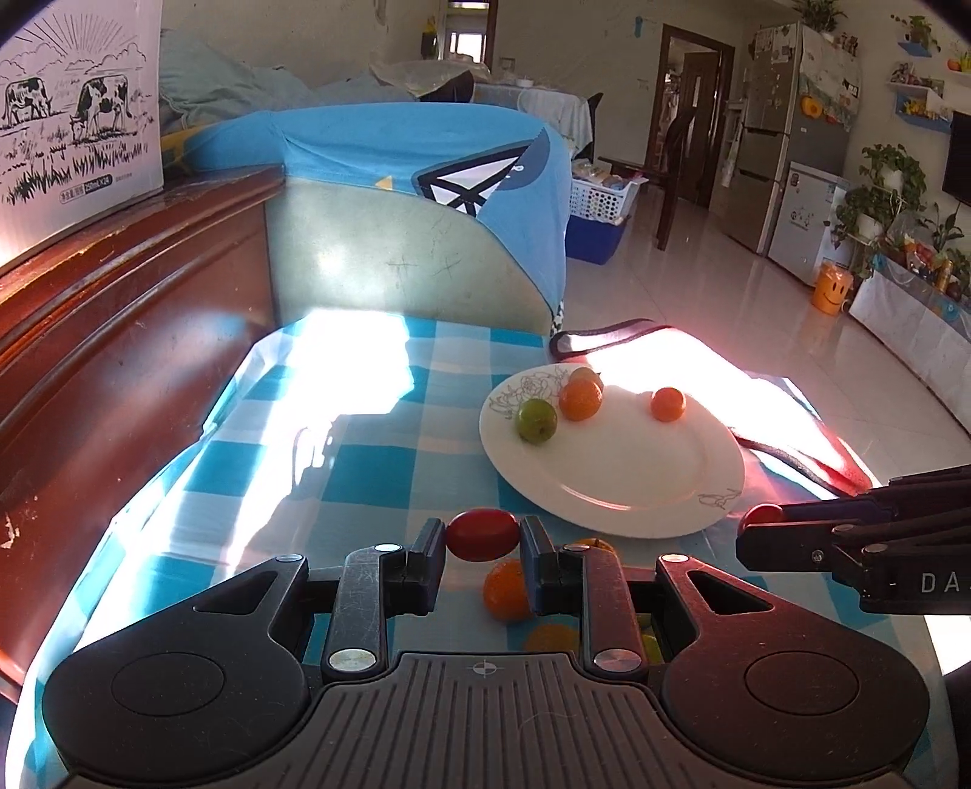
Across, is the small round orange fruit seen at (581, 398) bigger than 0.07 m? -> no
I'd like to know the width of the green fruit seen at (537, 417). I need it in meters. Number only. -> 0.029
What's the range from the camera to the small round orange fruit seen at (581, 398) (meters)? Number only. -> 0.338
